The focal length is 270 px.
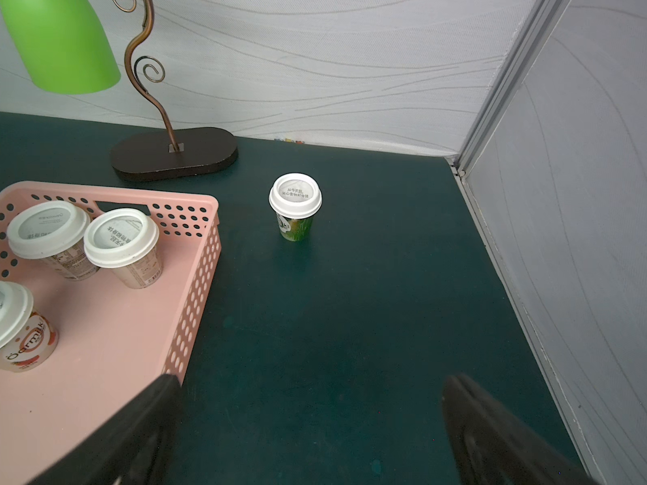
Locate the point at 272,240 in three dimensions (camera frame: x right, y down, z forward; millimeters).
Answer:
(-79, -3, 418)

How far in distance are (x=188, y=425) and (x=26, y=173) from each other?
1.651 ft

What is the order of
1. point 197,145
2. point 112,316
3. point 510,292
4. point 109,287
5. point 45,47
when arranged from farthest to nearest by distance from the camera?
point 197,145 → point 510,292 → point 109,287 → point 112,316 → point 45,47

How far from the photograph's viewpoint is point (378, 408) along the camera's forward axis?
301 millimetres

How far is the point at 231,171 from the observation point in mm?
504

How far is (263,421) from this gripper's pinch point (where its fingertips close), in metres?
0.224

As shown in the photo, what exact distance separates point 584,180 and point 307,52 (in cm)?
45.0

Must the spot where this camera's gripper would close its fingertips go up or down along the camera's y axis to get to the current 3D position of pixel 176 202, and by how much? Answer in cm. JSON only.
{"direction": "up", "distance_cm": 9.6}

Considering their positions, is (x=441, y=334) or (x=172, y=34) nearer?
(x=441, y=334)

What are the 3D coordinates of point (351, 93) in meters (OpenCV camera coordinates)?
(0.053, -0.270, 0.529)

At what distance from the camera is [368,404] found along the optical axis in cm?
30.2

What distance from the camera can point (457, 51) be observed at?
0.482m

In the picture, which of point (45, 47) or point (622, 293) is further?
point (622, 293)

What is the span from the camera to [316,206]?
37.6 centimetres

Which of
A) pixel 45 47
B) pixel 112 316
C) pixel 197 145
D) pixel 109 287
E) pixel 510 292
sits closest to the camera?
pixel 45 47

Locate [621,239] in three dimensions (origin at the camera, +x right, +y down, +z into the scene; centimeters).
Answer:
(32.9, -0.3, 32.3)

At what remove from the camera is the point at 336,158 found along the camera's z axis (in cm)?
57.2

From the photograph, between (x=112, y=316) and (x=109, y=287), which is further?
(x=109, y=287)

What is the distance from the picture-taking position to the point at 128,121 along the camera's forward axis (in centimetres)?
56.0

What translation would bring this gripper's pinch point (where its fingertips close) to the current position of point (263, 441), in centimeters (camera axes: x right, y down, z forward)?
(-5.4, 13.3, 17.1)

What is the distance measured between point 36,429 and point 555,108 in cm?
72.1

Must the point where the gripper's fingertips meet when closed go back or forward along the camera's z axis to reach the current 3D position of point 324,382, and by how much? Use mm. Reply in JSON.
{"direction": "forward", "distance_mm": 212}

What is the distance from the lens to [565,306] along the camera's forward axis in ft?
1.256

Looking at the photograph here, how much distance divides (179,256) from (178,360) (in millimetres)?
155

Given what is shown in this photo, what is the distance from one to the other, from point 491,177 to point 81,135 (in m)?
0.817

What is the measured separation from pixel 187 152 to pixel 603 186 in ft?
2.011

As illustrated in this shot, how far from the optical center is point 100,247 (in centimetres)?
28.2
